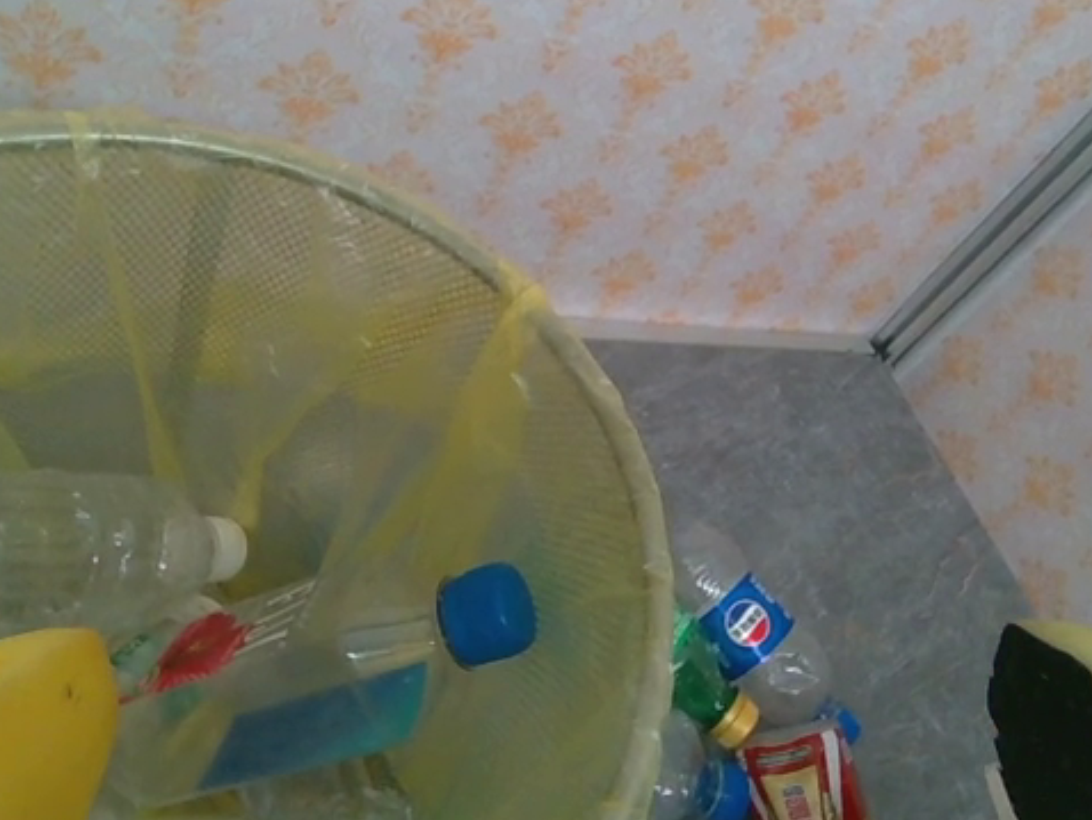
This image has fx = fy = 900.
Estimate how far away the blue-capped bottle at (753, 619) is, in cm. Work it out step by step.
True size ~ 4.8 cm
Opposite edges: (715, 650), (776, 601)
Size in the image = sqrt((776 - 715)**2 + (650 - 601)**2) = 78 px
Depth = focal length * true size / size in the image = 900 * 4.8 / 78 = 55.4 cm
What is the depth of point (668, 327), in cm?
80.2
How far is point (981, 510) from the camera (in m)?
0.850
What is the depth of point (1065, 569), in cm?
77.4
